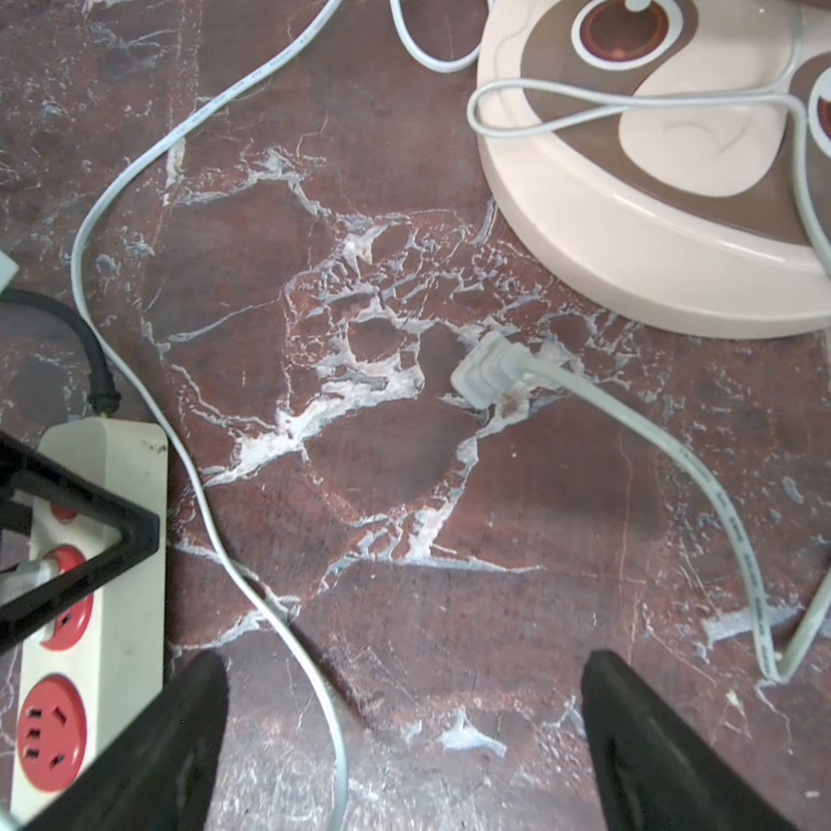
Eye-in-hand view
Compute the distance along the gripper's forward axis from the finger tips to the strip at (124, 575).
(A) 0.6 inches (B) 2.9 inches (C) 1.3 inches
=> (B) 2.9 inches
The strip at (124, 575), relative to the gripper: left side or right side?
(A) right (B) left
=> (B) left
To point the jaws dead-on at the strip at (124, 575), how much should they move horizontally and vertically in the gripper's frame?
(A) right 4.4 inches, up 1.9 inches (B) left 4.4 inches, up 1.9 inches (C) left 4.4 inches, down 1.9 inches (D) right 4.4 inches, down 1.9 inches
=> (C) left 4.4 inches, down 1.9 inches
